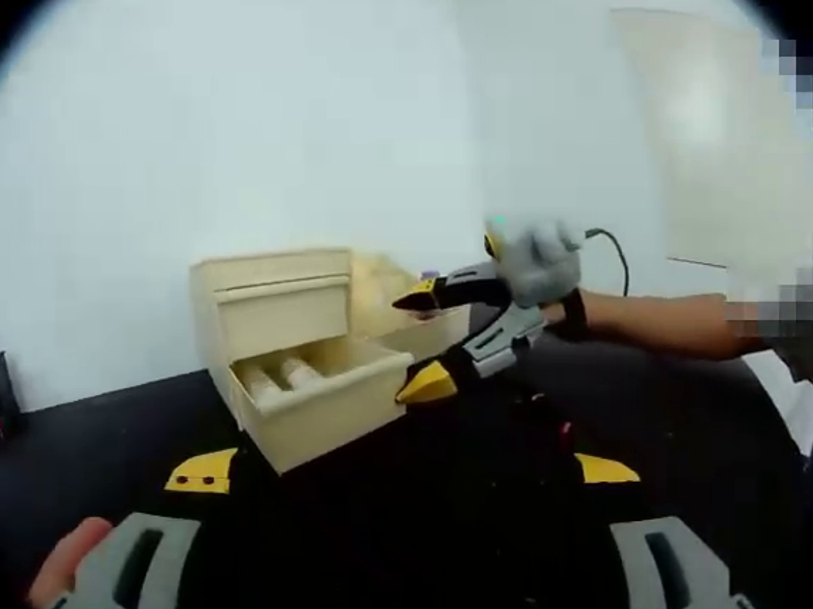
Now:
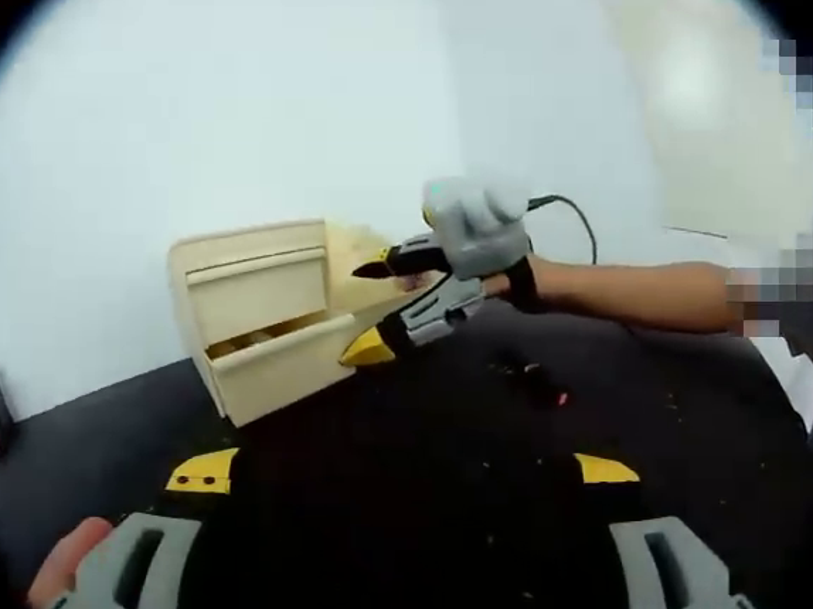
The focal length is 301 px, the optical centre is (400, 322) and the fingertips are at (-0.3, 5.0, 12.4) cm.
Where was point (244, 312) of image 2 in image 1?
[269, 332]
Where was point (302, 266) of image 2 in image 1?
[327, 292]
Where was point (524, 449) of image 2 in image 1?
[530, 469]
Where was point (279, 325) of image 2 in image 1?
[304, 347]
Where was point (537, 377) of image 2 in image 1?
[544, 405]
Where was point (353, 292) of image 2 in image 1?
[372, 318]
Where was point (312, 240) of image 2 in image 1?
[338, 267]
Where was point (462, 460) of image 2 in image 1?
[472, 477]
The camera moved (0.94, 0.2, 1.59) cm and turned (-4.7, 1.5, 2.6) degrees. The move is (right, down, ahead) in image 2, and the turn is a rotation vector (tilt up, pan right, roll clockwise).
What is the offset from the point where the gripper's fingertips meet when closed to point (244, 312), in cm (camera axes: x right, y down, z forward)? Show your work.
Match in image 1: (269, 332)
Lens distortion: too large to triangulate
Depth by eye ~ 21.7 cm
Right of the camera ~ -12.5 cm
Down from the camera ~ -0.8 cm
Offset = (right, down, depth) - fingertips = (-12.5, -0.8, 21.7) - (-0.3, 5.0, 12.4) = (-12.2, -5.8, 9.3) cm
Would the fingertips close on that exact spot? no
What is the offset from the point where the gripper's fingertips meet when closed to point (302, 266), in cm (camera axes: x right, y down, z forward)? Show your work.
Match in image 1: (327, 292)
Lens distortion: too large to triangulate
Depth by eye ~ 25.0 cm
Right of the camera ~ -8.6 cm
Down from the camera ~ -4.9 cm
Offset = (right, down, depth) - fingertips = (-8.6, -4.9, 25.0) - (-0.3, 5.0, 12.4) = (-8.3, -9.9, 12.6) cm
Would the fingertips close on that exact spot? no
